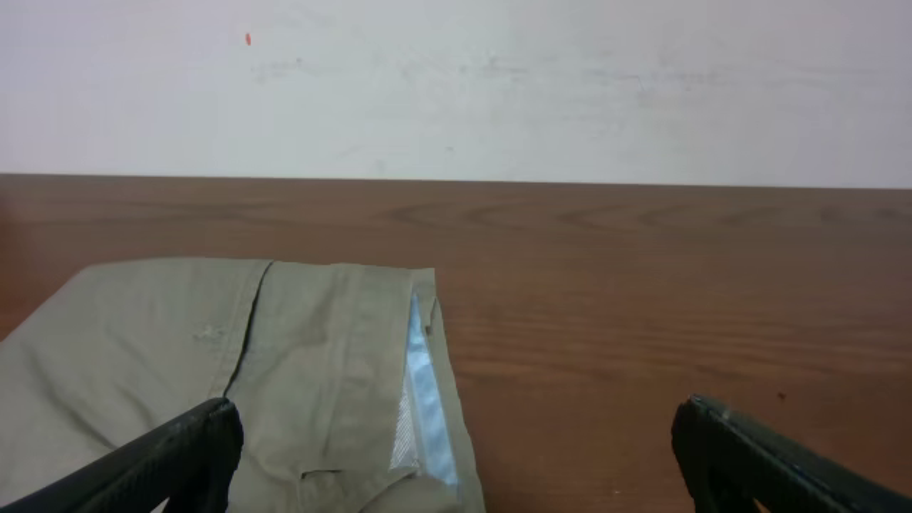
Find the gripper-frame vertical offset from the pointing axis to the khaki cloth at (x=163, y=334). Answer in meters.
down 0.103 meters
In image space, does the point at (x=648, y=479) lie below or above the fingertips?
below
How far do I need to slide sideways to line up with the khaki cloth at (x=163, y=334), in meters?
left 0.191 meters
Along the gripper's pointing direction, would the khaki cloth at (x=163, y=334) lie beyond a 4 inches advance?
yes
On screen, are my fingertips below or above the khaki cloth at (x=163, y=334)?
below
